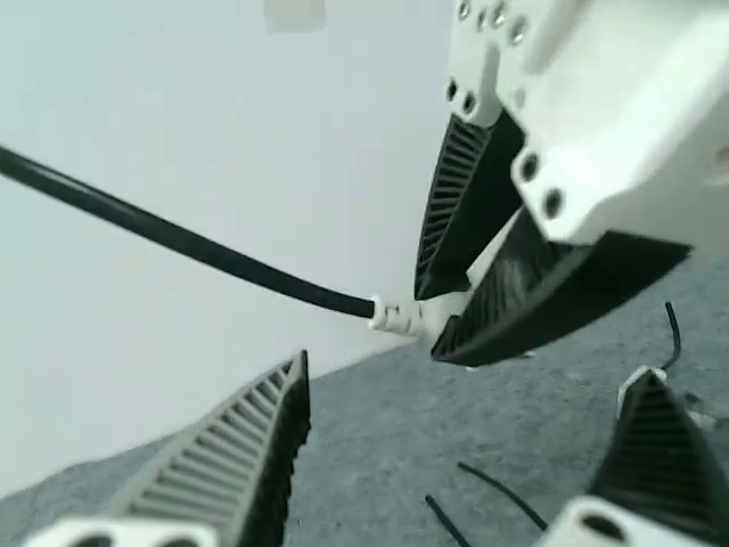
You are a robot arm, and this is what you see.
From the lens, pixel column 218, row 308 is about 482 millimeters away.
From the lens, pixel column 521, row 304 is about 108 millimeters away.
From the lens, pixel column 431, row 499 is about 348 millimeters away.
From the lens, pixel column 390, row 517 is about 343 millimeters away.
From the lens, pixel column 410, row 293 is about 556 millimeters away.
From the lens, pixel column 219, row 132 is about 448 millimeters away.
